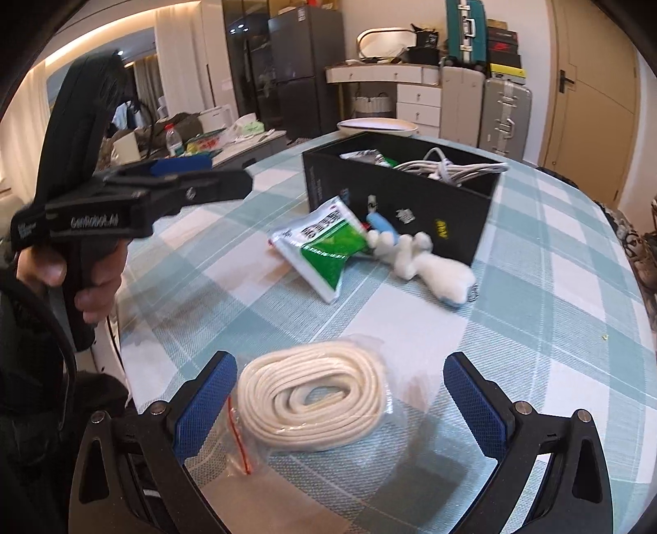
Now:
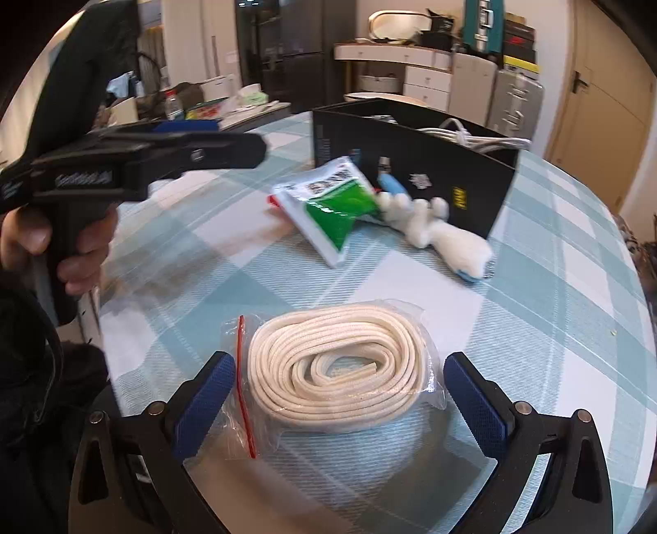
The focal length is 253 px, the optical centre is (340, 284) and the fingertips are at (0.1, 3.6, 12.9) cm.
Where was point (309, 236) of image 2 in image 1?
[306, 276]
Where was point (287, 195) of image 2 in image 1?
[284, 242]
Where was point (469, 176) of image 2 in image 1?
[449, 208]
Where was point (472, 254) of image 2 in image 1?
[455, 281]
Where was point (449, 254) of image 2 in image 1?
[433, 283]
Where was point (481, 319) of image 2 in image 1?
[465, 340]
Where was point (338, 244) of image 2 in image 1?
[332, 283]
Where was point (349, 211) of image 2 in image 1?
[340, 252]
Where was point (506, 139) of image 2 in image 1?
[485, 165]
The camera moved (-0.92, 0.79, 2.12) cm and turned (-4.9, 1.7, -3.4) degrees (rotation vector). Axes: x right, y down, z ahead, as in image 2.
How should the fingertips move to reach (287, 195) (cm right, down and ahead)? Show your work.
Match in image 1: (284, 242)
Lens distortion: too large to triangulate
Depth ≈ 14.6 cm
Right of the camera ≈ -3.3 cm
Down from the camera ≈ -5.4 cm
Offset = (right, down, depth) - fingertips = (-3.3, -5.4, 14.6) - (0.1, 3.6, 12.9) = (-3.4, -9.0, 1.7) cm
Between the fingers? no
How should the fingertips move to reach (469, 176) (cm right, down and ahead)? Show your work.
Match in image 1: (449, 208)
Lens distortion: too large to triangulate
Depth ≈ 14.4 cm
Right of the camera ≈ 8.7 cm
Down from the camera ≈ -7.4 cm
Offset = (right, down, depth) - fingertips = (8.7, -7.4, 14.4) - (0.1, 3.6, 12.9) = (8.6, -11.0, 1.5) cm
Between the fingers? no
